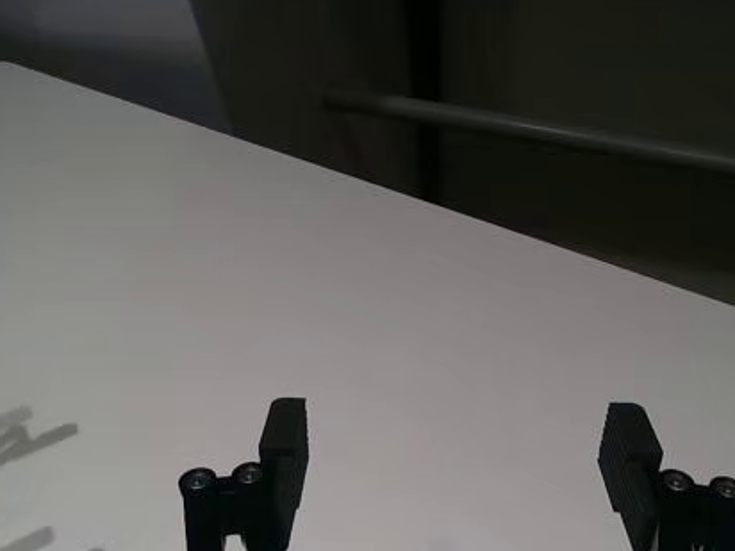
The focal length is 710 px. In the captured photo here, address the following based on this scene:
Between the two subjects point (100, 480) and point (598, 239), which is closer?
point (100, 480)

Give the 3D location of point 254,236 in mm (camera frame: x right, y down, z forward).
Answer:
(-75, -25, 479)

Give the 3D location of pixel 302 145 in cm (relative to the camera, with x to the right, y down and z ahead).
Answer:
(-6.8, -13.7, 76.7)

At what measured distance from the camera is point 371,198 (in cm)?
49.1

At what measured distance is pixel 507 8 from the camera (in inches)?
33.32

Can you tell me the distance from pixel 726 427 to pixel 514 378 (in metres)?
0.11

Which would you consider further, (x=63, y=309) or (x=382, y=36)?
(x=382, y=36)

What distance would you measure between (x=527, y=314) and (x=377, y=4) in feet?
1.85

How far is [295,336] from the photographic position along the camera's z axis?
0.41 meters

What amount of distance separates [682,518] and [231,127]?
572 millimetres

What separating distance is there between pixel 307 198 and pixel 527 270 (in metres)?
0.16

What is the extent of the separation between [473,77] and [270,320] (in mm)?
623

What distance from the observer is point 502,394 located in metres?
0.37

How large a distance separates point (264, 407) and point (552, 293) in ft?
0.59

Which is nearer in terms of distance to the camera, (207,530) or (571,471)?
(207,530)

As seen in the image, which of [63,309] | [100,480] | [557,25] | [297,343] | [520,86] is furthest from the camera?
[520,86]

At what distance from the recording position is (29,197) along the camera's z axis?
536 millimetres

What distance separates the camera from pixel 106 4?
61.5 centimetres

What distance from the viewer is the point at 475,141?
100.7 cm

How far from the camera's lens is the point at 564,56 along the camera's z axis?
2.800 feet

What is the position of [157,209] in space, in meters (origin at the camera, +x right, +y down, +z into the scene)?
(-0.147, -0.046, 0.510)

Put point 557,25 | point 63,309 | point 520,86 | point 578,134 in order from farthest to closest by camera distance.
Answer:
1. point 520,86
2. point 557,25
3. point 578,134
4. point 63,309

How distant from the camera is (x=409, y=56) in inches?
38.33
